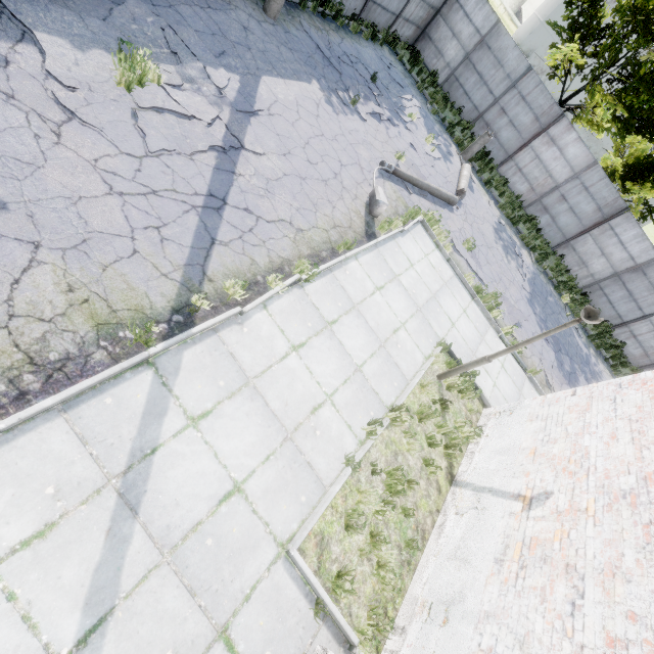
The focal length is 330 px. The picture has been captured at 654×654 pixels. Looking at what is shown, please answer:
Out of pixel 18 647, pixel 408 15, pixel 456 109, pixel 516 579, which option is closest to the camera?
pixel 18 647

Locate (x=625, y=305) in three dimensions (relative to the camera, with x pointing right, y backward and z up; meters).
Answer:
(16.85, -18.44, 1.24)

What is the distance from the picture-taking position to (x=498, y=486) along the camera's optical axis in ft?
18.8

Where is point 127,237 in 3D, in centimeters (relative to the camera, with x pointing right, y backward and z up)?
(-284, -465, 127)

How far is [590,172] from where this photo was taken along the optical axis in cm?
1700

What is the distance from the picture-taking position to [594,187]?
1714 centimetres

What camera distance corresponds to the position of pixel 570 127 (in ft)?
54.8

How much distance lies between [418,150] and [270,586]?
14.1m

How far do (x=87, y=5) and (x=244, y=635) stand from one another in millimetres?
10136

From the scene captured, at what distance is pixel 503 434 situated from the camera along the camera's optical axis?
6898 millimetres

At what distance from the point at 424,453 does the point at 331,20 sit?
16.2 meters

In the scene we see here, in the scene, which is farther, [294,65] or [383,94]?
[383,94]

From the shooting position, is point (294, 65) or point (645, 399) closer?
point (645, 399)

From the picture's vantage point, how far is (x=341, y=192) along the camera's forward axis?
8.43 metres

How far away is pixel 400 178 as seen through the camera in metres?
10.8

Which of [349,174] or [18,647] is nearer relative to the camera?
[18,647]

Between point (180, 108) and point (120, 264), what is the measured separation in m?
3.64

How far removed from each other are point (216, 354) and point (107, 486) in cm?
196

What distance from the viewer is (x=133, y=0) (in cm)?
654

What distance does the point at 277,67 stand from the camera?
9047 mm

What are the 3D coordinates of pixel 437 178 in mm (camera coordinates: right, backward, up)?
(4405, -12992, 5907)

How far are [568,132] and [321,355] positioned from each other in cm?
1969

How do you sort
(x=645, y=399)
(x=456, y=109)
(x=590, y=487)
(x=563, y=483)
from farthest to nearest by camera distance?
(x=456, y=109), (x=645, y=399), (x=563, y=483), (x=590, y=487)
